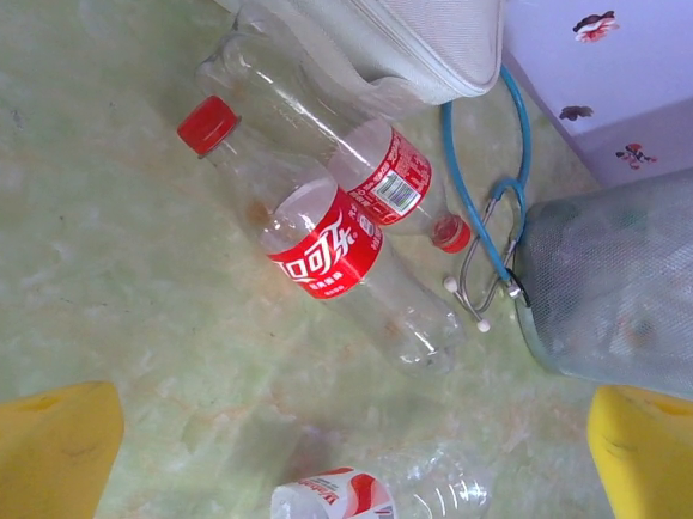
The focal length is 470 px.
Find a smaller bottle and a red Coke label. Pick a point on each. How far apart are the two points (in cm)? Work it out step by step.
Smaller bottle: pixel (376, 165), depth ~ 30.2 cm
Red Coke label: pixel (330, 261), depth ~ 26.9 cm
Gap across the image ~ 6.5 cm
Depth gap = 30.2 - 26.9 = 3.3 cm
Straight-line distance = sqrt(gap across the image**2 + depth gap**2) = sqrt(6.5**2 + 3.3**2) = 7.3 cm
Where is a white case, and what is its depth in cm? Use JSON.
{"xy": [413, 11], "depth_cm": 29.1}
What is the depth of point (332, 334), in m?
0.334
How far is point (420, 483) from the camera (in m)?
0.377
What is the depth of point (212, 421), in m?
0.266
